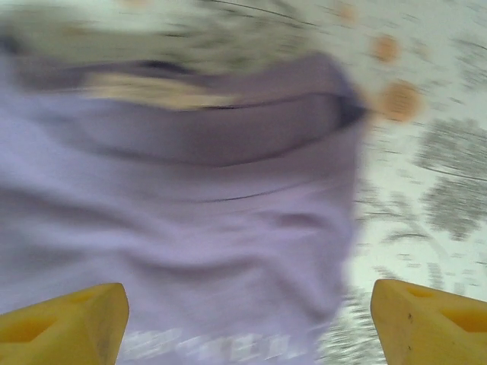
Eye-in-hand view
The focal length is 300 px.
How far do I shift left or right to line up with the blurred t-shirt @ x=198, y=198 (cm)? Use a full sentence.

Lining my fingers up with the blurred t-shirt @ x=198, y=198 takes a sideways move of 3.0 centimetres to the left.

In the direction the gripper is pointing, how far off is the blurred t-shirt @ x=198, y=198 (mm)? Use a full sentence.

To be level with the blurred t-shirt @ x=198, y=198, the gripper must still advance 93 millimetres.

